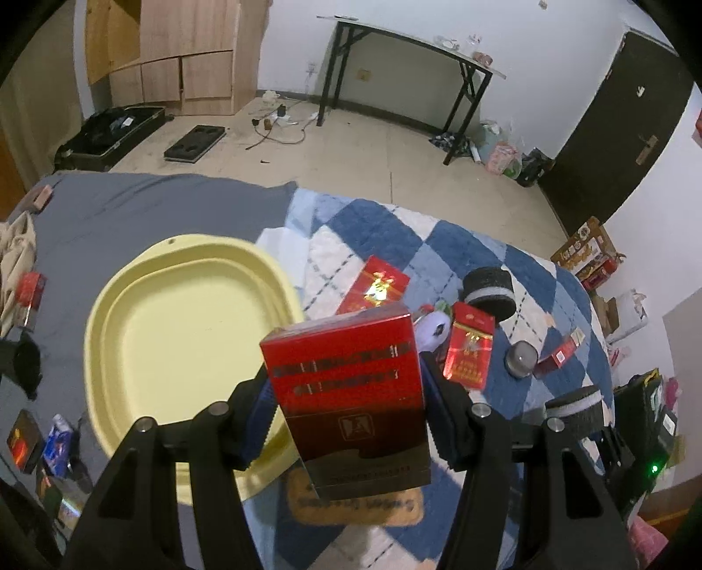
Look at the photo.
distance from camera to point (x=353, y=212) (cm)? 36.6 centimeters
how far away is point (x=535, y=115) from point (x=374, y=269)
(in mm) 2020 millimeters
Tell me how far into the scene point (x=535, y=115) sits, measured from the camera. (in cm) 122.3 centimeters
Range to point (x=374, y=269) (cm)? 30.2 centimeters
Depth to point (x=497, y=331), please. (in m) 0.324 meters
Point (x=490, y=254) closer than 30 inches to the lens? Yes
